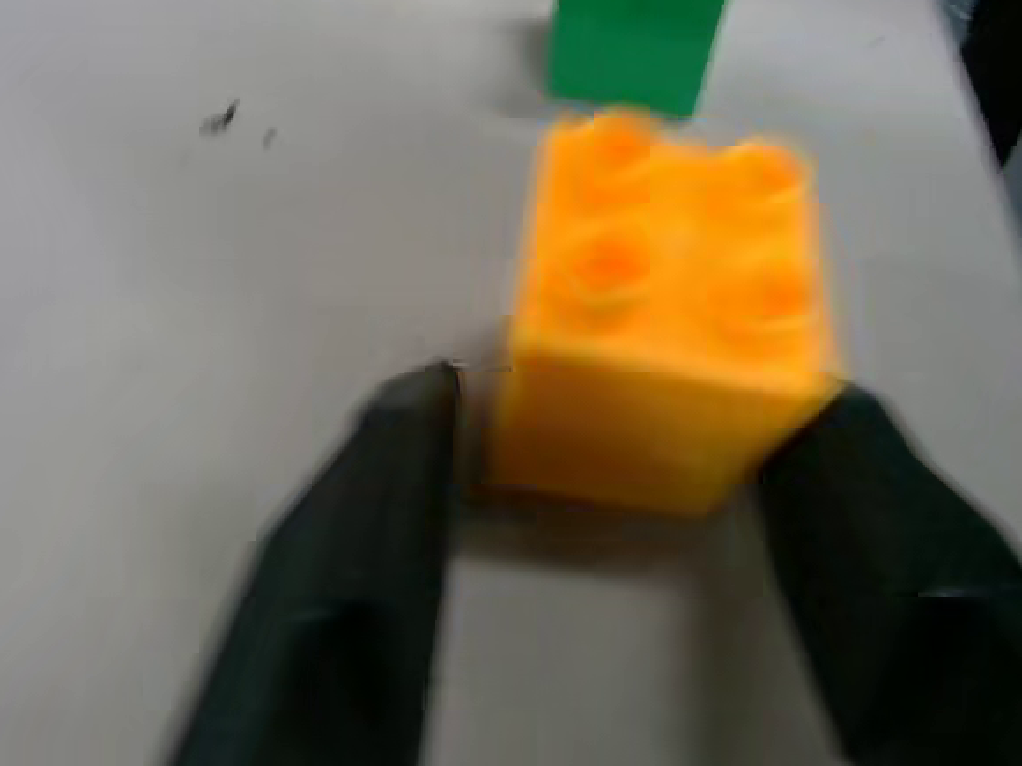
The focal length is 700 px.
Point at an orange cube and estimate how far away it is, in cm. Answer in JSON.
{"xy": [668, 351], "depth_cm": 7.5}
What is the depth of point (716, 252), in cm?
8.3
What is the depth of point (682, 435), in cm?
8.3
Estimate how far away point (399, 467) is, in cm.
7.5
